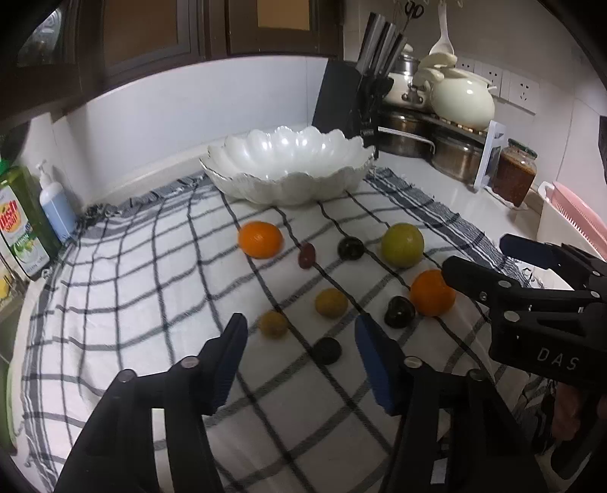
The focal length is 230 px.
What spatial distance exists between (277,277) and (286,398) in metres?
0.121

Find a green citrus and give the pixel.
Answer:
(402, 245)

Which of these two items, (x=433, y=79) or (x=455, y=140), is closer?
(x=433, y=79)

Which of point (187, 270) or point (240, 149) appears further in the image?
point (240, 149)

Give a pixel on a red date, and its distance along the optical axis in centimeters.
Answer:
[307,255], 24.1 centimeters

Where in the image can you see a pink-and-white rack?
[569,223]

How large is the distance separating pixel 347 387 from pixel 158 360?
162 millimetres

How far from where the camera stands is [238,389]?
152mm

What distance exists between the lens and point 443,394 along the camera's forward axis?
56 millimetres

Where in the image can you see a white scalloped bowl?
[290,168]

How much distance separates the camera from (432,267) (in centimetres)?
23.8

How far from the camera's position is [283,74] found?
421mm

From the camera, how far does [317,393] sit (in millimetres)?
151

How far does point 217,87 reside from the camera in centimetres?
36.8

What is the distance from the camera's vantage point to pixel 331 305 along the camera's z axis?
7.43 inches

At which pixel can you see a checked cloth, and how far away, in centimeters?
(125, 288), 22.3 centimeters

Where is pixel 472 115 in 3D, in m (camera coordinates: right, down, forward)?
(0.350, -0.291, 0.310)

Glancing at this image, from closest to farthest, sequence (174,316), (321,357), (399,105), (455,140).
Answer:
(321,357), (174,316), (455,140), (399,105)

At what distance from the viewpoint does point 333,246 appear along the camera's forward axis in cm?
26.8

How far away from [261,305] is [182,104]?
43.1 centimetres

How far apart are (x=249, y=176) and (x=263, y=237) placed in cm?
7.9

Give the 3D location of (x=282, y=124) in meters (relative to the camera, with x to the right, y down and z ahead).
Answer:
(-0.046, -0.330, 0.511)

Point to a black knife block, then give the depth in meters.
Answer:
(343, 100), 0.383 meters
